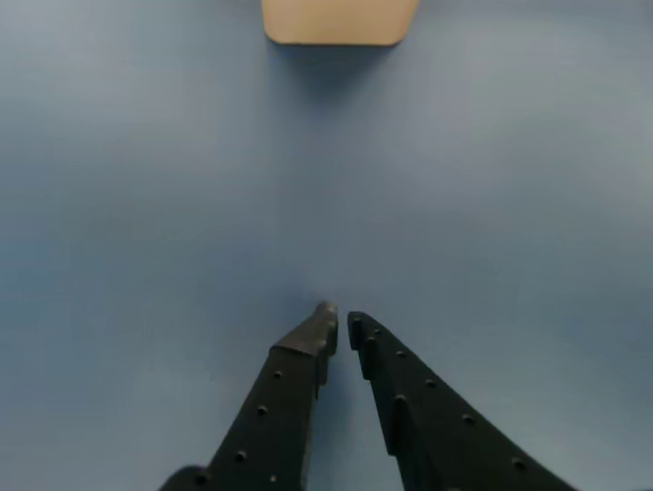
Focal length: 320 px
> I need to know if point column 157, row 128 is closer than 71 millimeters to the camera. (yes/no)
no
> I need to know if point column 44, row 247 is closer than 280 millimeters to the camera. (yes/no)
yes
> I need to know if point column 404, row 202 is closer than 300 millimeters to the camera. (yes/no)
yes
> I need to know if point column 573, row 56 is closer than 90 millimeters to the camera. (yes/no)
no
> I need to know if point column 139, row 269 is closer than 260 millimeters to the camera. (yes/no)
yes
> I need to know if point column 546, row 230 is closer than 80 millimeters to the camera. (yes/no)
no
